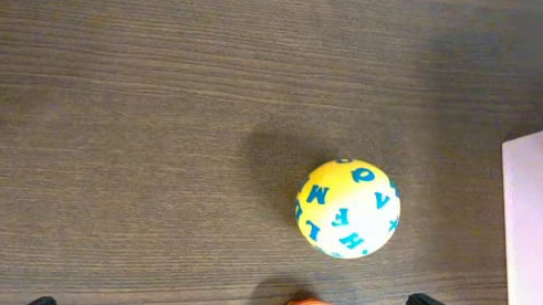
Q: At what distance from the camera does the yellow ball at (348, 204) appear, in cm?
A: 21.1
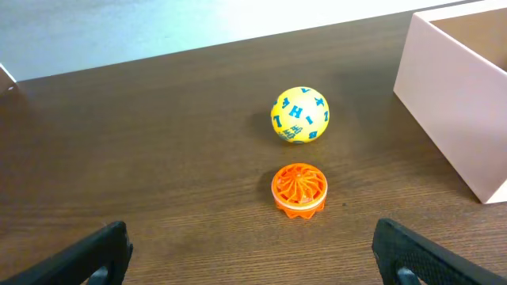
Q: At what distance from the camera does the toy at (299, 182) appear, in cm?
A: 24.3
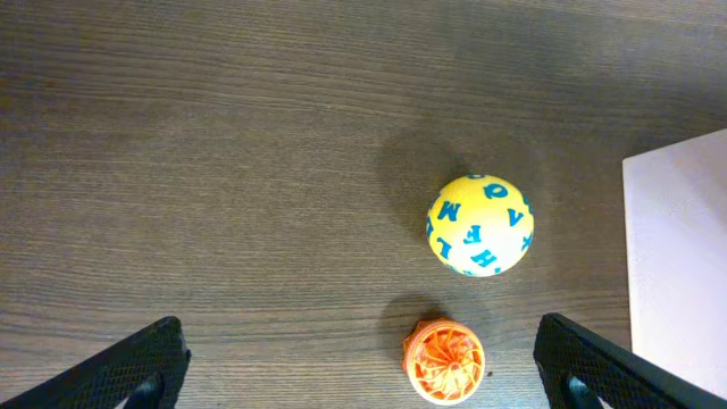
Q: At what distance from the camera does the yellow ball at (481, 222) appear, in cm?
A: 21.1
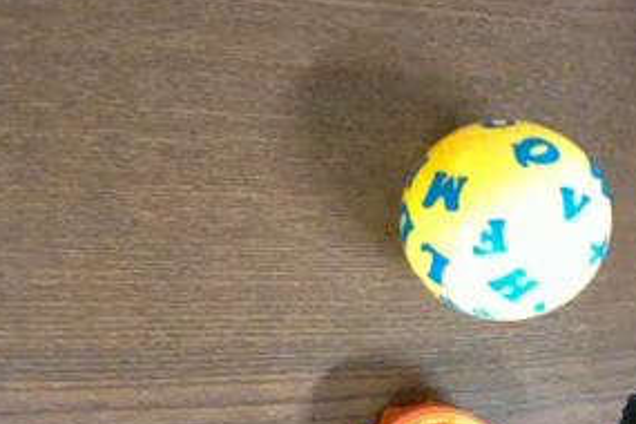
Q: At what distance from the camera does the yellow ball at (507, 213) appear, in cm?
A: 21.1
